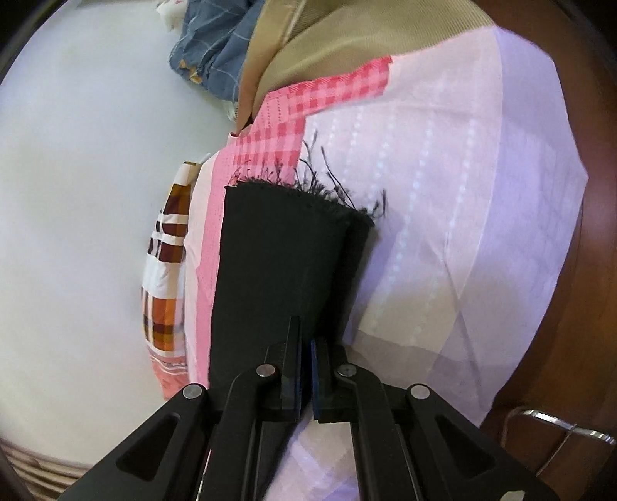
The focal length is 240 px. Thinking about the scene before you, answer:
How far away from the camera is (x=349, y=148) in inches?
4.63

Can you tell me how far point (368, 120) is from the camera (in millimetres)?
107

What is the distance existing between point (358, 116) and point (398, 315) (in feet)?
0.347

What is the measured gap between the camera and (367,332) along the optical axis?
11.2 cm

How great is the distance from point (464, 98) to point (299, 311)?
145mm

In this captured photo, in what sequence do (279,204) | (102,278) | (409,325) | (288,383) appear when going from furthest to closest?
(102,278), (279,204), (409,325), (288,383)

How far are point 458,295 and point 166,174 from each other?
2.551 ft

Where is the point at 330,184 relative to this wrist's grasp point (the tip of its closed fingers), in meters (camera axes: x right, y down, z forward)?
(0.012, -0.081, 0.000)

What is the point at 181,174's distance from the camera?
1.748 feet

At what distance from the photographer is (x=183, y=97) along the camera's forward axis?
545mm

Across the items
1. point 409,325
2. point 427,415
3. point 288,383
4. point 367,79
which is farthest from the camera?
point 367,79

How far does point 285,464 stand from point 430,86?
28.9 centimetres

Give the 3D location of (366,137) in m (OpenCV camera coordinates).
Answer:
(0.031, -0.065, 0.109)

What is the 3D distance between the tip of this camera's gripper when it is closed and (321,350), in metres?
0.035

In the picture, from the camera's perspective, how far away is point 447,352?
83mm

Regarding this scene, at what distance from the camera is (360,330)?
115mm

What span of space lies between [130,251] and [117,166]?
27.6 cm

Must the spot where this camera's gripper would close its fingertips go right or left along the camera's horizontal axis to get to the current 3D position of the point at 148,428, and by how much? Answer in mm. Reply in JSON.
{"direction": "left", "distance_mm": 48}

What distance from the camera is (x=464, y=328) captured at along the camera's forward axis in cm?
7.9

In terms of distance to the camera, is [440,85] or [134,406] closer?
[440,85]

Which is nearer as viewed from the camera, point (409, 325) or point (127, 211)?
point (409, 325)

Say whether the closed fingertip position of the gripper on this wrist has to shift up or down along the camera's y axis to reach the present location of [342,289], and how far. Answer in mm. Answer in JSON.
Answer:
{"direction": "up", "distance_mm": 23}

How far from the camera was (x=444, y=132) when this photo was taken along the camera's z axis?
8.1 cm

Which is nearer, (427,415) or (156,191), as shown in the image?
(427,415)

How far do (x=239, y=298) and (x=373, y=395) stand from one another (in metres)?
0.161

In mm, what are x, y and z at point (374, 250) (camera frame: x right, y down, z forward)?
(32, -6, 110)

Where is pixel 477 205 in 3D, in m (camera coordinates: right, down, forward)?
(0.068, -0.023, 0.075)
